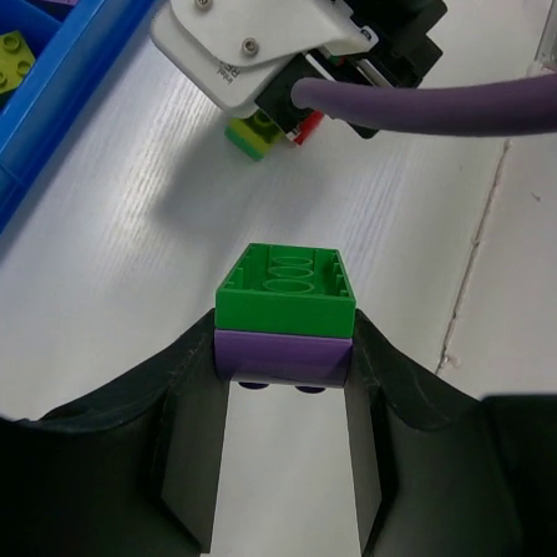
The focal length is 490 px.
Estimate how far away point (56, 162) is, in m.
0.312
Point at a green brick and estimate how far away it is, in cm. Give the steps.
Pixel: (252, 295)
Edge pixels: (221, 285), (353, 294)
Apparent size = sqrt((353 - 221)**2 + (294 - 285)**2) = 132 px
Actual size ~ 3.1 cm
Depth = focal length * actual size / apparent size = 490 * 3.1 / 132 = 11.5 cm
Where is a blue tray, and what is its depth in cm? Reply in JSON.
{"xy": [11, 140], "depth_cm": 23.2}
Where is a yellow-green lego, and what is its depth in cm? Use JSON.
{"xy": [256, 133], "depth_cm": 32.4}
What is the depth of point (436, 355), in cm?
38.7
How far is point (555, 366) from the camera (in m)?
0.417
